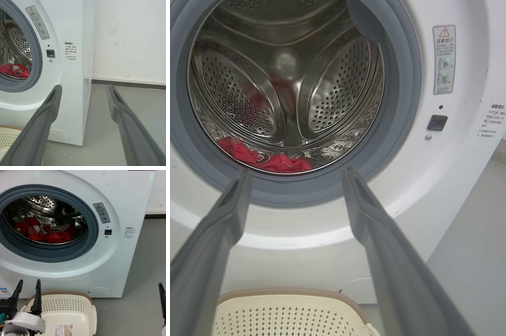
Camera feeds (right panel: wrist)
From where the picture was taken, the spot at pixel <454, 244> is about 84.4 cm away.
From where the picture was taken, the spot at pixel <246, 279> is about 44.3 cm away.
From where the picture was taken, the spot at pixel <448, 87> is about 32.1 cm away.
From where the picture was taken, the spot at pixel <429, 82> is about 31.2 cm away.
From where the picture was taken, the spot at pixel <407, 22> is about 26.4 cm away.
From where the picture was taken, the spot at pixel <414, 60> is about 29.0 cm away.
